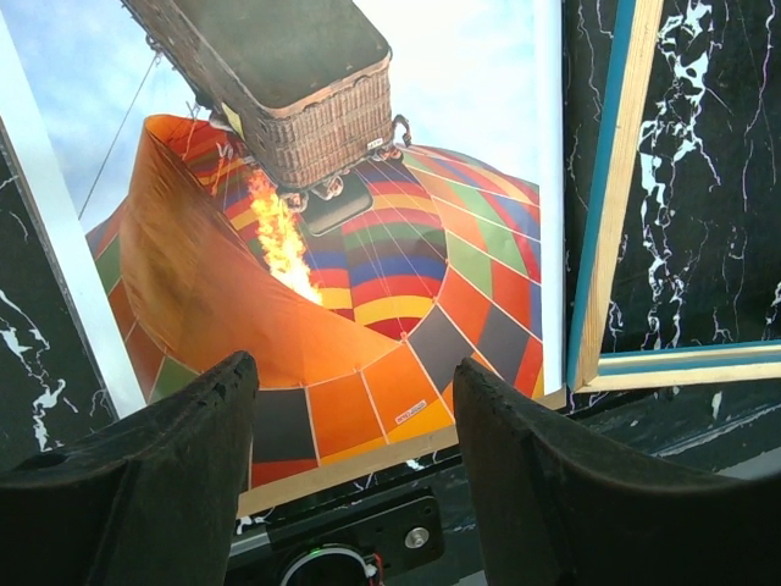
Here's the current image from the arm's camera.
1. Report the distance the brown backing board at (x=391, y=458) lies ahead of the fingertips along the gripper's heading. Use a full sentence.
The brown backing board at (x=391, y=458) lies ahead of the gripper tips, along the gripper axis, by 0.07 metres.
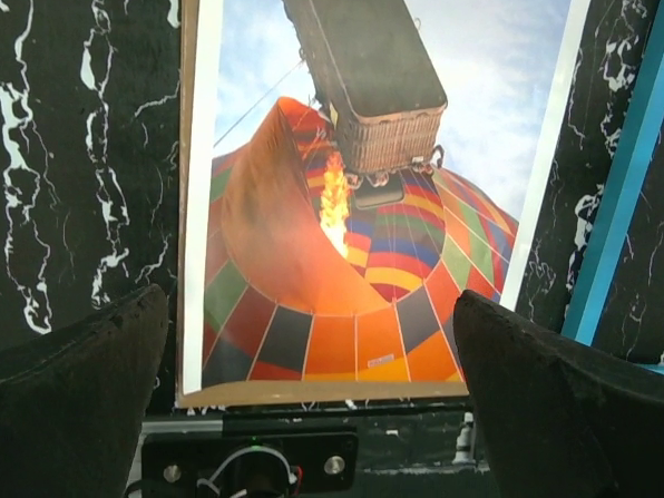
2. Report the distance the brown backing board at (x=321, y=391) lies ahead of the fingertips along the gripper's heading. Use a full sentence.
The brown backing board at (x=321, y=391) lies ahead of the gripper tips, along the gripper axis, by 0.09 metres.
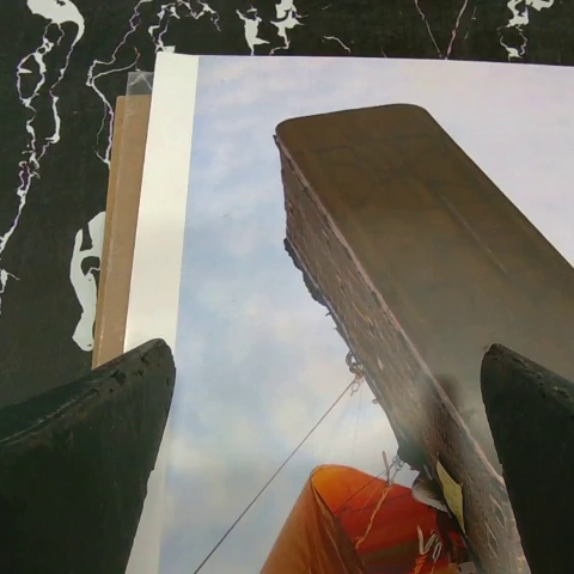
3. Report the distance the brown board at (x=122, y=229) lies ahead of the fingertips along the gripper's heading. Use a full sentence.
The brown board at (x=122, y=229) lies ahead of the gripper tips, along the gripper axis, by 0.05 metres.
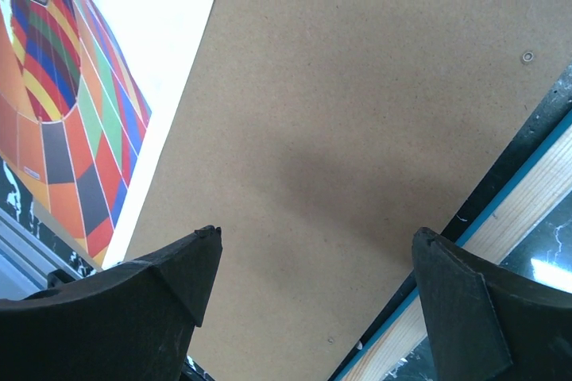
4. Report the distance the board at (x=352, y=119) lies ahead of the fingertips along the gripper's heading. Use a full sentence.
The board at (x=352, y=119) lies ahead of the gripper tips, along the gripper axis, by 0.05 metres.
